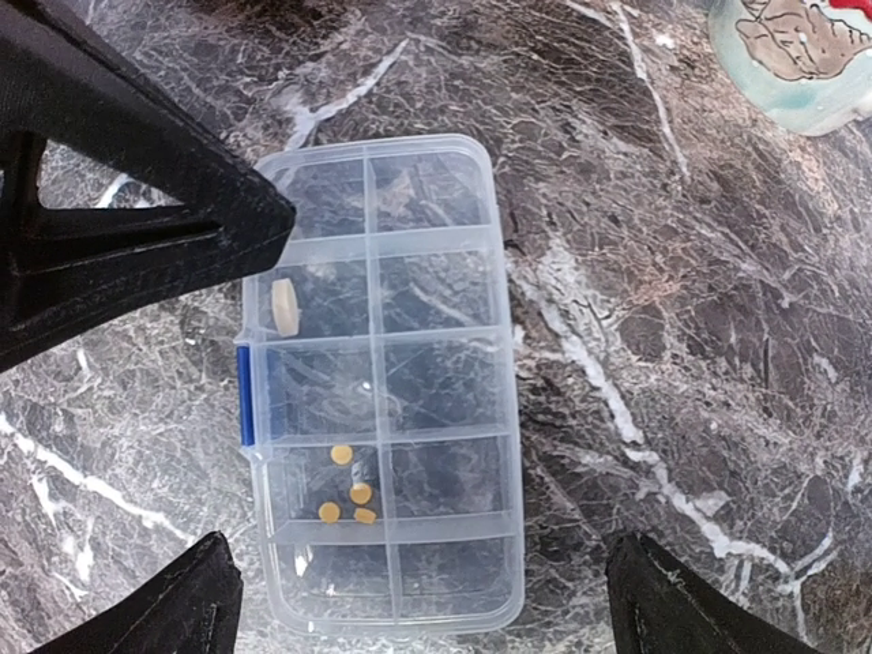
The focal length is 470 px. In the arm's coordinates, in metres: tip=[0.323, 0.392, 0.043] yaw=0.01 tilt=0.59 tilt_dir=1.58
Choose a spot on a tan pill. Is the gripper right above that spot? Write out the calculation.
Tan pill: at (361, 493)
Where the gripper would land: (425, 531)
Error right in the image: about -0.017 m
Error up in the image: about 0.010 m
Image right, in the arm's axes = (cos(yaw), sin(yaw)) = (cos(0.01), sin(0.01)) = (1.000, 0.010)
Image up, in the arm's axes = (-sin(yaw), cos(yaw)) = (-0.010, 1.000)
Move = error right * image right + error up * image up = -0.017 * (1.000, 0.010) + 0.010 * (-0.010, 1.000) = (-0.017, 0.010) m
New position = tip + move = (0.323, 0.392) + (-0.017, 0.010) = (0.306, 0.402) m
Length of the move = sqrt((-0.017)^2 + 0.010^2) = 0.01972 m
Lined up (within 0.02 m)? 0.01972 < 0.02, so yes
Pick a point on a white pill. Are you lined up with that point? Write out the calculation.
White pill: at (286, 312)
Where the gripper would land: (425, 531)
Error right in the image: about -0.039 m
Error up in the image: about 0.060 m
Image right, in the arm's axes = (cos(yaw), sin(yaw)) = (cos(0.01), sin(0.01)) = (1.000, 0.010)
Image up, in the arm's axes = (-sin(yaw), cos(yaw)) = (-0.010, 1.000)
Move = error right * image right + error up * image up = -0.039 * (1.000, 0.010) + 0.060 * (-0.010, 1.000) = (-0.040, 0.060) m
New position = tip + move = (0.323, 0.392) + (-0.040, 0.060) = (0.283, 0.452) m
Length of the move = sqrt((-0.040)^2 + 0.060^2) = 0.072 m
Lined up (within 0.02 m)? 0.072 >= 0.02, so no
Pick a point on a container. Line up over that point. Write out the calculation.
Container: at (395, 374)
Where the gripper would land: (425, 531)
Error right in the image: about -0.008 m
Error up in the image: about 0.043 m
Image right, in the arm's axes = (cos(yaw), sin(yaw)) = (cos(0.01), sin(0.01)) = (1.000, 0.010)
Image up, in the arm's axes = (-sin(yaw), cos(yaw)) = (-0.010, 1.000)
Move = error right * image right + error up * image up = -0.008 * (1.000, 0.010) + 0.043 * (-0.010, 1.000) = (-0.008, 0.043) m
New position = tip + move = (0.323, 0.392) + (-0.008, 0.043) = (0.315, 0.435) m
Length of the move = sqrt((-0.008)^2 + 0.043^2) = 0.044 m
Already lined up (within 0.02 m)? 0.044 >= 0.02, so no
